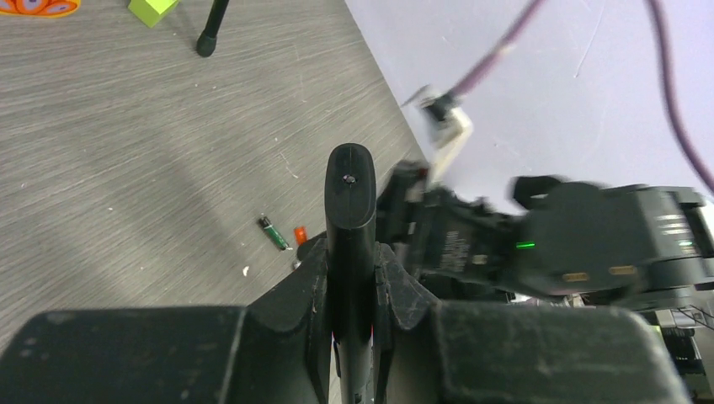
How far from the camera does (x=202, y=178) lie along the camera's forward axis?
0.358 m

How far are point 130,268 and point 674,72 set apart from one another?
2.622ft

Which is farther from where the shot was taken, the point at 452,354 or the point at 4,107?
the point at 4,107

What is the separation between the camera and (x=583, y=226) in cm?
18.2

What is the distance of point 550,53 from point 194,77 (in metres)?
0.589

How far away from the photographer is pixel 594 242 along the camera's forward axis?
179 mm

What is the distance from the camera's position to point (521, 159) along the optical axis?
742 millimetres

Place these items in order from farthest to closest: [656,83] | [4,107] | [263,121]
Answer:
[656,83] > [263,121] > [4,107]

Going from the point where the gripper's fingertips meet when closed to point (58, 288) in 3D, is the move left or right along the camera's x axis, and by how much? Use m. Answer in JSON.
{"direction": "left", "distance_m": 0.203}

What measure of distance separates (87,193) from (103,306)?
0.287 ft

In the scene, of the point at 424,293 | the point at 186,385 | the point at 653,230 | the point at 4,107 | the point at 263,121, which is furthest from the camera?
the point at 263,121

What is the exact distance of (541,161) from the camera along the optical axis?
727mm

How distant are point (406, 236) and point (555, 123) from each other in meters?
0.578

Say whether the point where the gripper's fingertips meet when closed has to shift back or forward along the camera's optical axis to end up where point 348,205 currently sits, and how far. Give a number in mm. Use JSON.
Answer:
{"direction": "back", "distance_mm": 50}

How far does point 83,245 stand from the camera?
0.266 m

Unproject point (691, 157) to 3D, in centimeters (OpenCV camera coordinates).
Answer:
(58.3, -7.9, 62.7)

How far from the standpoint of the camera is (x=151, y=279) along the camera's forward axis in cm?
29.6

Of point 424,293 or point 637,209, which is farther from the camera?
point 637,209

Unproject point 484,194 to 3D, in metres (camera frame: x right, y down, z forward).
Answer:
(0.283, -0.020, 0.807)

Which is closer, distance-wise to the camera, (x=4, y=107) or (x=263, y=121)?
(x=4, y=107)

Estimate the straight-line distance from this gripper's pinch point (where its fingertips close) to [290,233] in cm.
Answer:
28.7

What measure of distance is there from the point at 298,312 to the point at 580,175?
78.4 cm

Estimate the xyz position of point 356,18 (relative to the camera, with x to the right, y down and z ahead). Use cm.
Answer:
(-0.1, -37.1, 73.0)

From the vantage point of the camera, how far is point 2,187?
0.241 meters

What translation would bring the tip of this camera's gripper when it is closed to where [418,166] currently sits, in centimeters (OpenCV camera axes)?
(5.0, -4.6, 12.4)

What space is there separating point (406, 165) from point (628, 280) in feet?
0.506

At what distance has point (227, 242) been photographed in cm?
35.9
